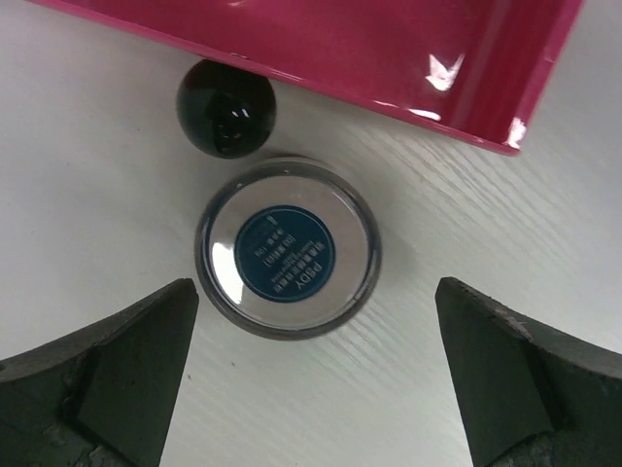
Prompt: Tell me the distance from the camera to the black drawer knob at (225,109).
Response: Roughly 0.119 meters.

Prompt: Are the camera and the round silver compact at (289,248) less than 0.1 meters apart? Return a boolean.
Response: False

Prompt: Any idea how far the black drawer knob at (225,109) is from the pulled-out magenta drawer at (360,49)?
Response: Roughly 0.055 meters.

Prompt: How far do you reckon the round silver compact at (289,248) is from the surface at (339,440)?
Response: Roughly 0.104 meters.

Prompt: the depth at the surface at (339,440)?
Response: Roughly 0.190 meters.

Prompt: Camera-to-pulled-out magenta drawer at (360,49) range?
Response: Roughly 0.143 meters.

Prompt: How much distance separates the camera from the surface at (604,113)?
Response: Roughly 0.150 meters.

Prompt: What depth would a depth sensor at the camera report for the surface at (366,171)?
Response: Roughly 0.158 meters.

